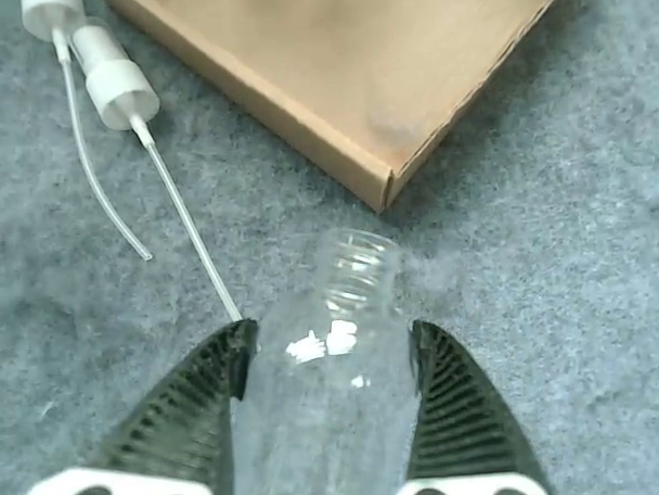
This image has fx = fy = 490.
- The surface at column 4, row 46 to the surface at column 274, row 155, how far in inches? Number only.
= 5.1
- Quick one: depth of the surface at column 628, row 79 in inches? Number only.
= 7.8
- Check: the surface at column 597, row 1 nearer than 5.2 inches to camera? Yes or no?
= no
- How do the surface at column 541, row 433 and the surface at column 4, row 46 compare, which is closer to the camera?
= surface at column 541, row 433
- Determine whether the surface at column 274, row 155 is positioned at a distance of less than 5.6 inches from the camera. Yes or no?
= no
